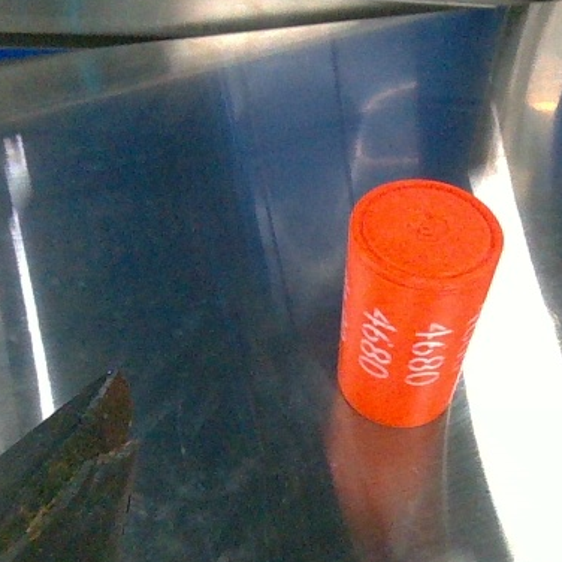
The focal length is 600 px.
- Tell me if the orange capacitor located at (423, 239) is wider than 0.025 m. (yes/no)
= yes
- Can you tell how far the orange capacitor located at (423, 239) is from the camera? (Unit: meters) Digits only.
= 0.19
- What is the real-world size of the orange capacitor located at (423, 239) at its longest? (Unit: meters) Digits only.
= 0.10
